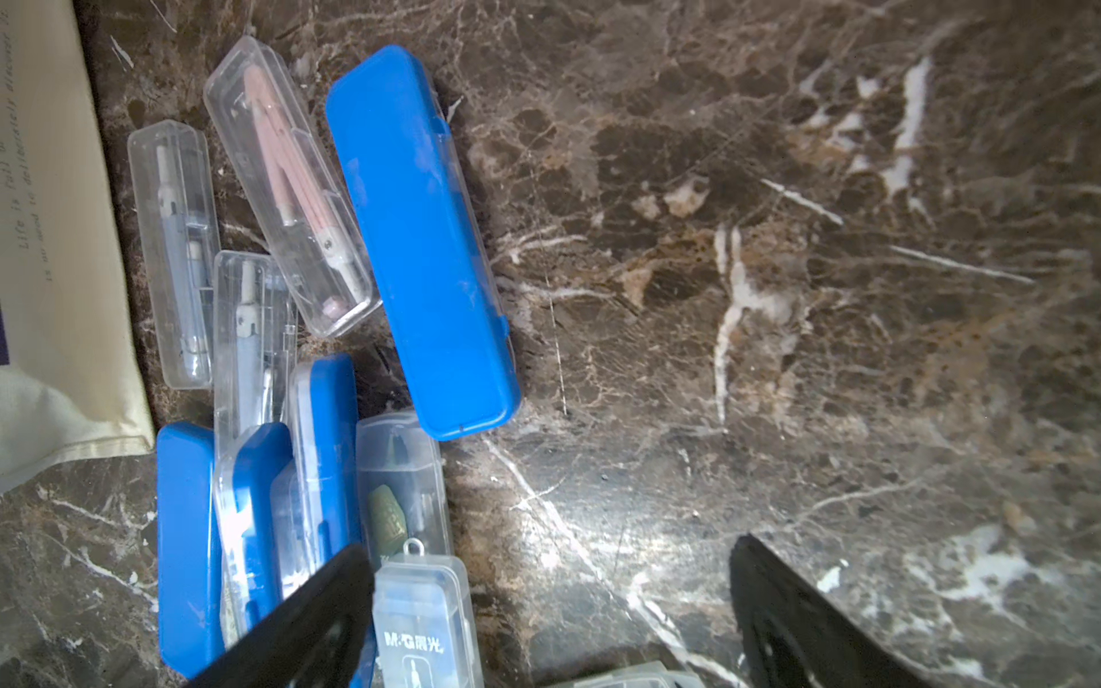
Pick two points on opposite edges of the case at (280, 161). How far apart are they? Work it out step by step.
Physical size ≈ 14.0 cm
Edges: (231, 49), (352, 325)
Apparent size = sqrt((352 - 231)^2 + (325 - 49)^2) = 301 px
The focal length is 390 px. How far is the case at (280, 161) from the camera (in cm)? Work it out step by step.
Distance from the camera = focal length * physical size / apparent size = 390 * 14.0 / 301 = 18.1 cm
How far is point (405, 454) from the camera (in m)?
0.180
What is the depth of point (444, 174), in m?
0.160
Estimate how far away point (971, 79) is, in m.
0.120
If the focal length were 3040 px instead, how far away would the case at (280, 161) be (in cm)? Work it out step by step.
Distance from the camera = focal length * physical size / apparent size = 3040 * 14.0 / 301 = 141.4 cm
